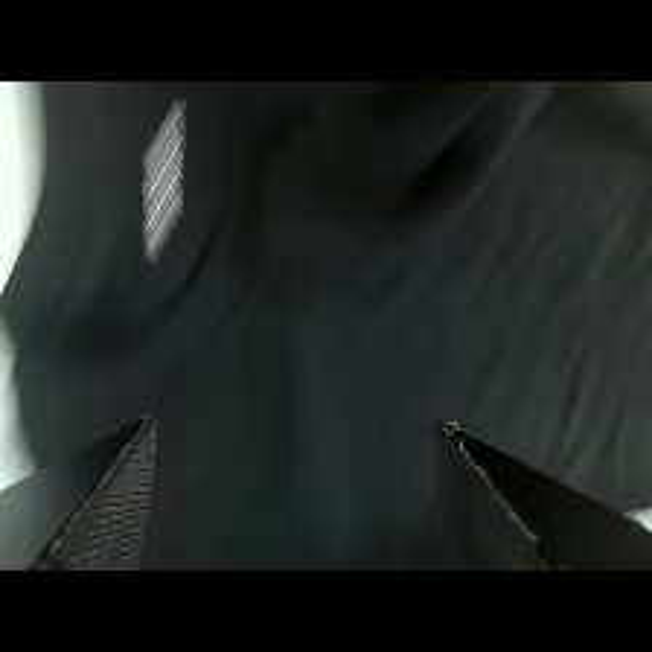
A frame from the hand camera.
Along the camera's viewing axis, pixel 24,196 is 23.9 centimeters out.
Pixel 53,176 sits 23.9 centimeters from the camera.
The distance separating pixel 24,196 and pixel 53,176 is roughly 1.2 centimeters.
